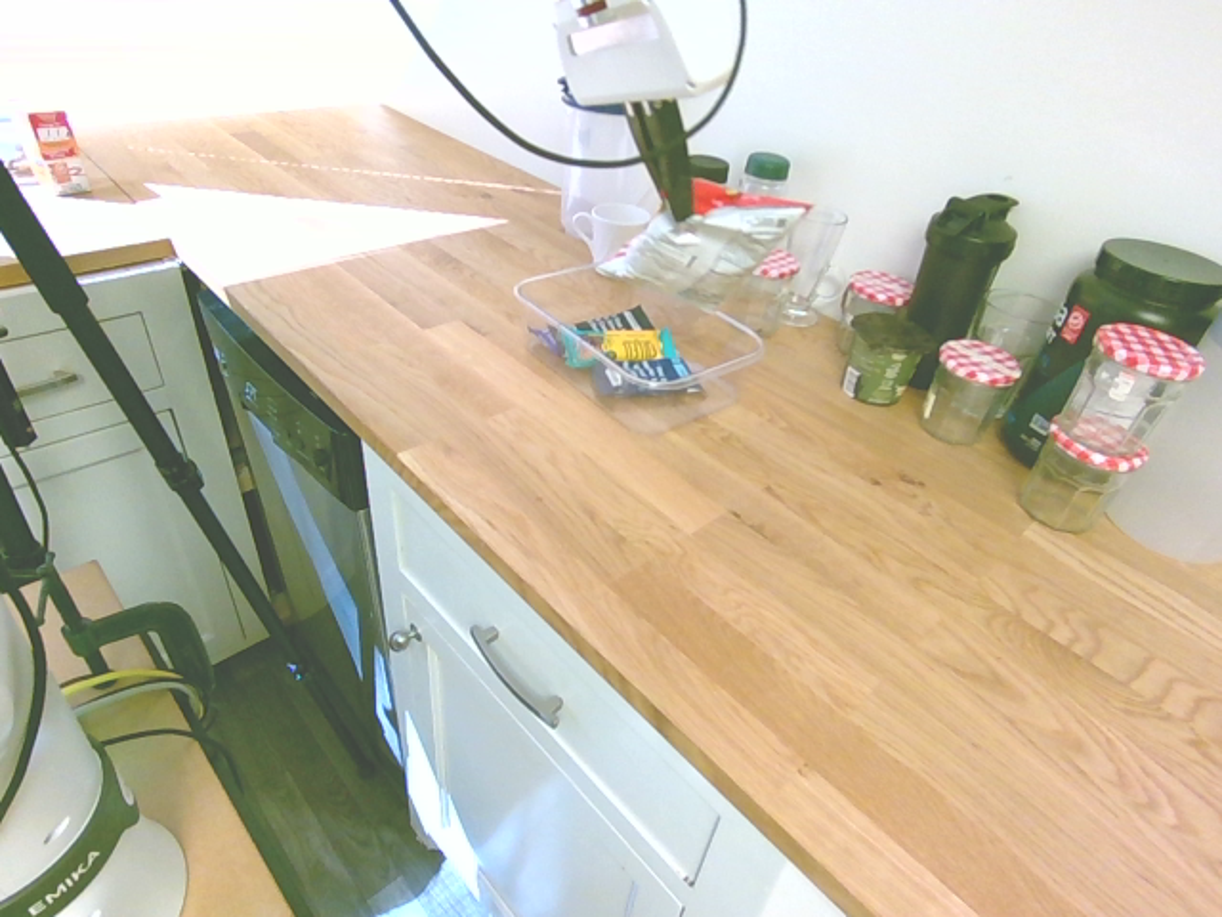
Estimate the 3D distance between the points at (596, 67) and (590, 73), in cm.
1.4
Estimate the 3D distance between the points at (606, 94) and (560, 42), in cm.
6.8
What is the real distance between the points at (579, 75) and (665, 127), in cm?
10.2
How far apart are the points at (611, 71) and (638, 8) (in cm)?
7.6
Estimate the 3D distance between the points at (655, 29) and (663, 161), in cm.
10.9
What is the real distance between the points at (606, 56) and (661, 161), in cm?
8.5
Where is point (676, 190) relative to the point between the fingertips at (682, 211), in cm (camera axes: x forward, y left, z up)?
-2.1, 0.7, 1.0
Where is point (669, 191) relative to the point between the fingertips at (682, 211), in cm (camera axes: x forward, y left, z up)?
-2.3, 1.3, 0.8
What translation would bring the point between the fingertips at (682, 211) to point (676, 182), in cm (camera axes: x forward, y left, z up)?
-2.4, 0.7, 1.5
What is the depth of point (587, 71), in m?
0.599
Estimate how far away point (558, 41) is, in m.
0.613
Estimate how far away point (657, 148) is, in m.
0.579
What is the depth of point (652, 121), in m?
0.566
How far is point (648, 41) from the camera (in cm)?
50.1
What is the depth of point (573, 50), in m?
0.605
